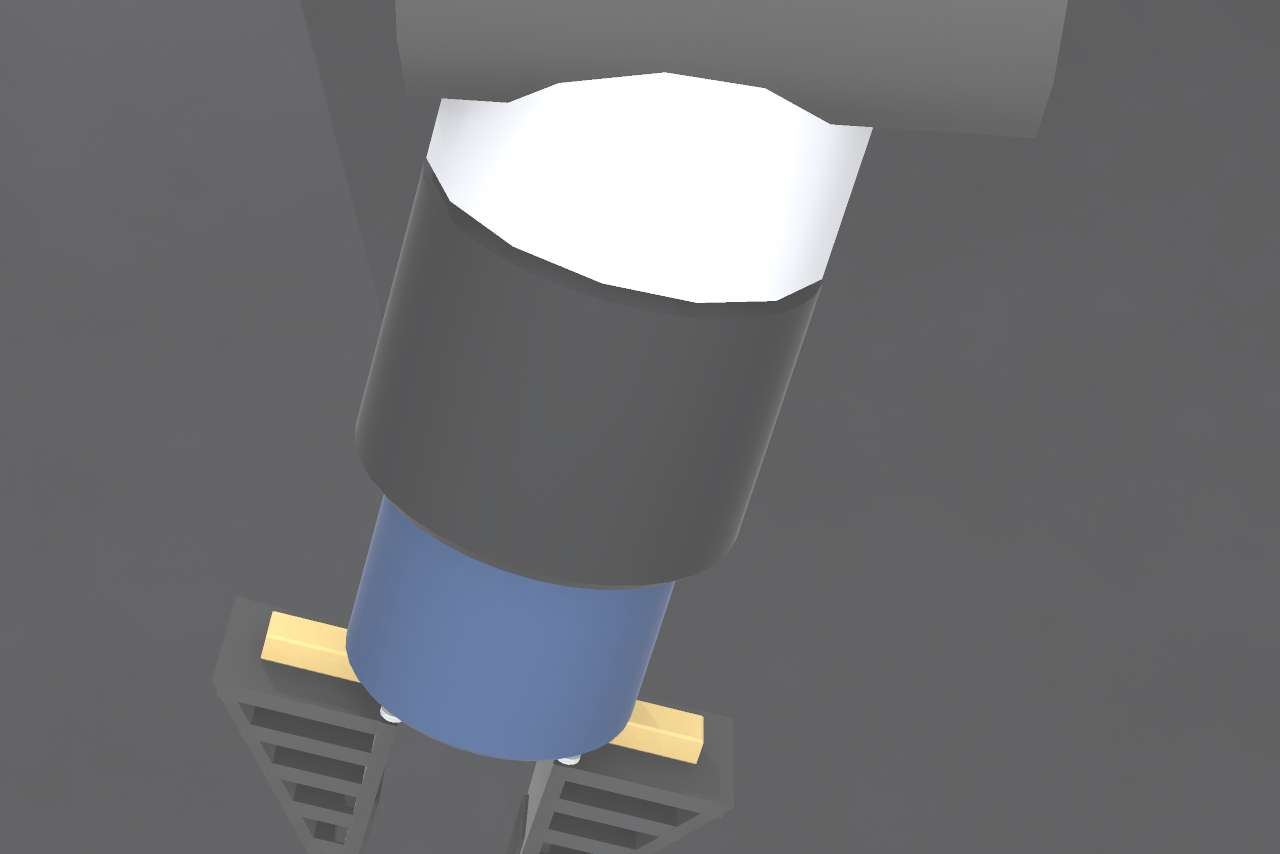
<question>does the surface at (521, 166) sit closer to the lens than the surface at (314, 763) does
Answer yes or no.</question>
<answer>yes</answer>
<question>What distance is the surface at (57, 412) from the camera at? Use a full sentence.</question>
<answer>In camera coordinates, the surface at (57, 412) has a depth of 35.5 inches.</answer>
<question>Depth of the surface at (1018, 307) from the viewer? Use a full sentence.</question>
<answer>From the lens, the surface at (1018, 307) is about 36.4 inches away.</answer>
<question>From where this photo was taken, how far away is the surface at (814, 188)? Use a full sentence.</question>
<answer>The surface at (814, 188) is at a depth of 19.1 inches.</answer>
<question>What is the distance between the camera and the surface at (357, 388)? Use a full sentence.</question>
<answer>Judging by eye, the surface at (357, 388) is 35.7 inches from the camera.</answer>
